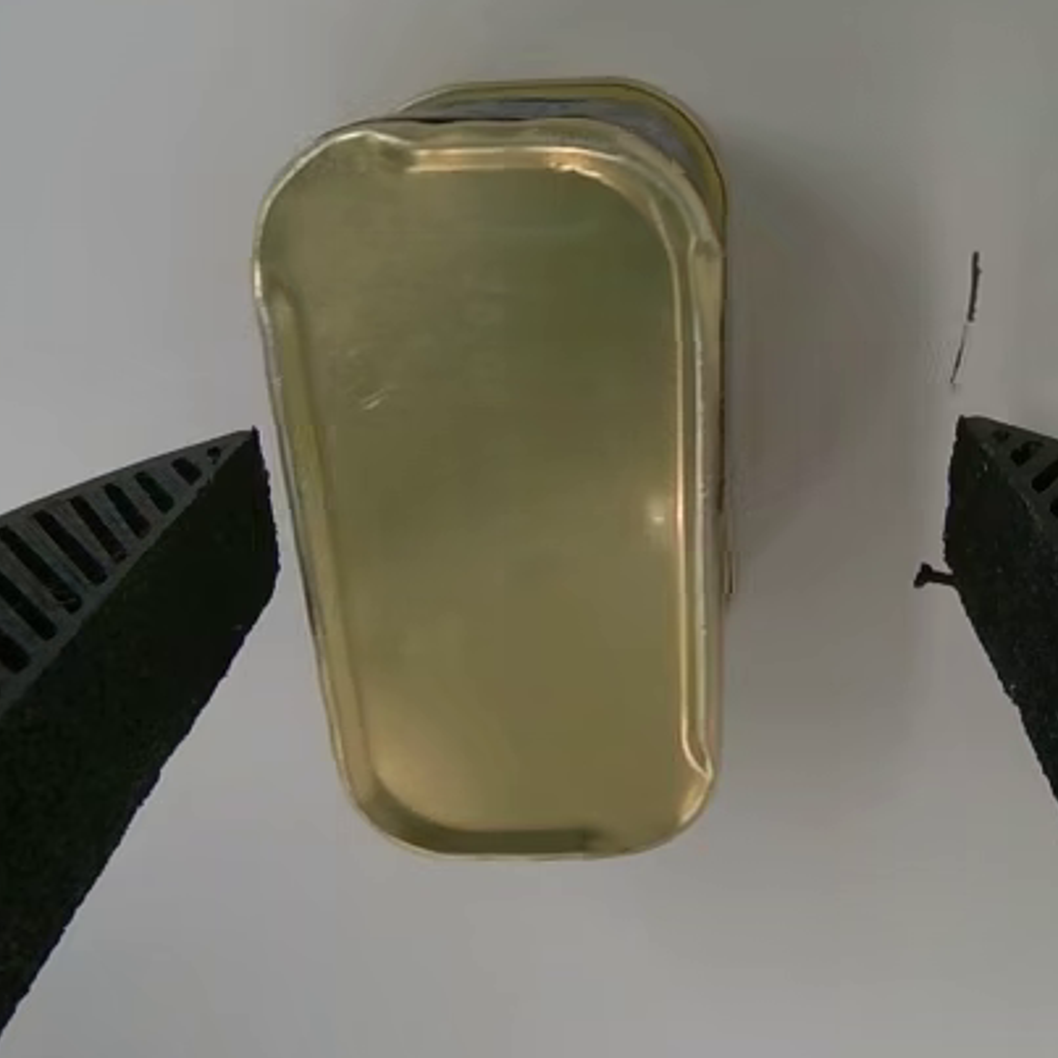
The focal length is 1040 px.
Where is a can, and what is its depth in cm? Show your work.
Location: (489, 269)
Edge pixels: (287, 468), (720, 468)
Span in the image = 720 − 287 = 433 px
Physical span ≈ 5.0 cm
Depth = focal length × physical span ÷ span in the image = 1040 × 5.0 ÷ 433 = 12.0 cm
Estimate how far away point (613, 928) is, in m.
0.21
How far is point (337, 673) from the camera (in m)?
0.13
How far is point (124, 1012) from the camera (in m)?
0.22
